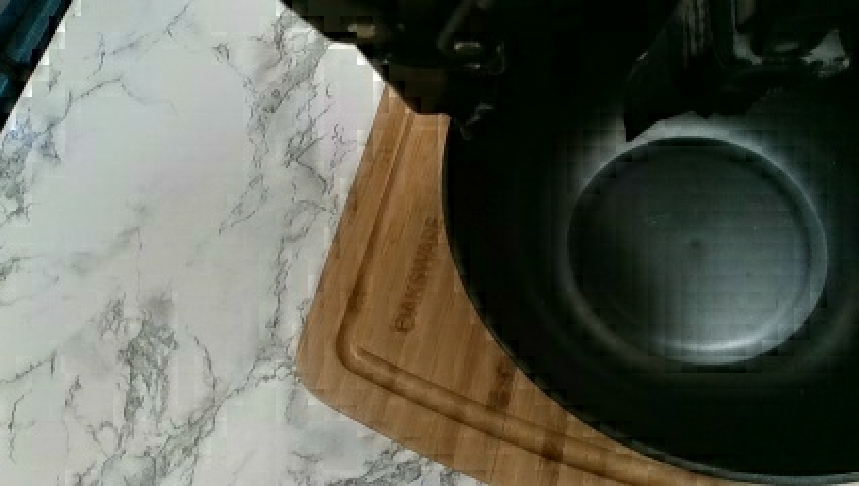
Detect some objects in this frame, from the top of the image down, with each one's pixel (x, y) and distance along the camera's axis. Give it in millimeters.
1. black wok pan: [687, 288]; 230 mm
2. wooden cutting board: [394, 341]; 242 mm

